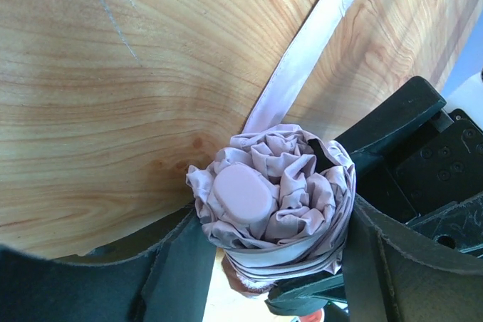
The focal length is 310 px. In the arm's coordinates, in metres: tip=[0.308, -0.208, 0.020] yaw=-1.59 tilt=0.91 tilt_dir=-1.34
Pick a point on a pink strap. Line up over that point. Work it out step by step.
Pink strap: at (300, 55)
Going straight down, the gripper lands at: (241, 169)
Offset right in the image ~ 0.046 m
Offset up in the image ~ 0.047 m
Image right, in the arm's axes = (cos(yaw), sin(yaw)) = (cos(-1.59), sin(-1.59)) = (-0.019, -1.000)
Image up, in the arm's axes = (-sin(yaw), cos(yaw)) = (1.000, -0.019)
Move = offset right * image right + offset up * image up = 0.046 * (-0.019, -1.000) + 0.047 * (1.000, -0.019) = (0.046, -0.047) m
Target = tip + move = (0.308, -0.208) + (0.046, -0.047) = (0.354, -0.255) m
Distance to move = sqrt(0.046**2 + (-0.047)**2) = 0.066 m
Lined up before moving (within 0.02 m)? 0.066 >= 0.02, so no
